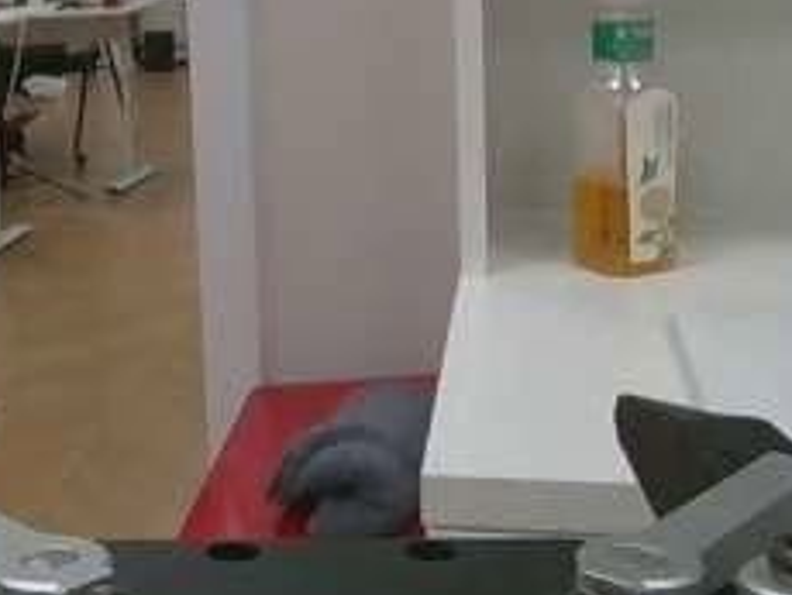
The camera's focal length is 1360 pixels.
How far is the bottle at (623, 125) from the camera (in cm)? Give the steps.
Real size ≈ 6.3 cm
Opposite edges: (580, 125), (676, 125)
Apparent size = 676 - 580 = 96 px
Distance = focal length · real size / apparent size = 1360 · 6.3 / 96 = 89.2 cm
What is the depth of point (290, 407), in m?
1.165
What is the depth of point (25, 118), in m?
5.926
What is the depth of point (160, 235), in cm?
441.8
